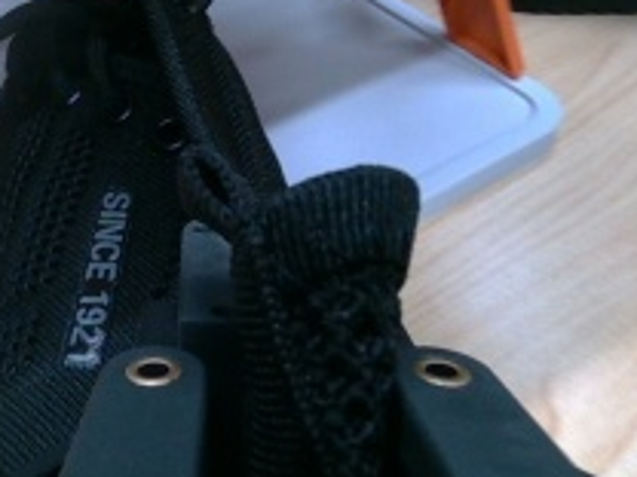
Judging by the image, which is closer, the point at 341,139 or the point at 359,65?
the point at 341,139

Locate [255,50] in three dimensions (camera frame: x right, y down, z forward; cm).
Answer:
(-3.0, -8.7, 30.4)

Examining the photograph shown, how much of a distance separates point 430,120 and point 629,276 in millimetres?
90

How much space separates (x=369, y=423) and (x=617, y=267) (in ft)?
0.62

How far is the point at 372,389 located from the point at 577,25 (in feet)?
1.01

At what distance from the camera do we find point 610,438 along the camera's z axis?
0.20 m

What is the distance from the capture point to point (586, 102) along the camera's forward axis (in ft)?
0.98

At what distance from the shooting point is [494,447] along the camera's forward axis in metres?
0.07

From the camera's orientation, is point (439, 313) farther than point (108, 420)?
Yes

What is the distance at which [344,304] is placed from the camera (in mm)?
79

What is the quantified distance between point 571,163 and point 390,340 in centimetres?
21.7

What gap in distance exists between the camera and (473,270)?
0.778 feet

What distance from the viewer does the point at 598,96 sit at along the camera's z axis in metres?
0.30

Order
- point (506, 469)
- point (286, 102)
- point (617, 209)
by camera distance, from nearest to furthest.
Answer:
point (506, 469)
point (617, 209)
point (286, 102)

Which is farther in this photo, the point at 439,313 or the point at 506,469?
the point at 439,313

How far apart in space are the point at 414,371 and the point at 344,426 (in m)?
0.01

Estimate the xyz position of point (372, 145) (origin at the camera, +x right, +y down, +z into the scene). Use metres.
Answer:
(0.019, -0.036, 0.264)

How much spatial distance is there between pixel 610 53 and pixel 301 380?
29.8 cm

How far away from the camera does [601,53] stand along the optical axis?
0.32 metres

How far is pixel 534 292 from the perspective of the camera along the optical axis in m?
0.23

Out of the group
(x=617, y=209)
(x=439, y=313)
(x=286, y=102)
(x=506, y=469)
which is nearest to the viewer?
(x=506, y=469)

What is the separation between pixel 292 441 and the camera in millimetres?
75

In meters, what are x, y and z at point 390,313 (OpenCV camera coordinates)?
(0.008, 0.009, 0.083)
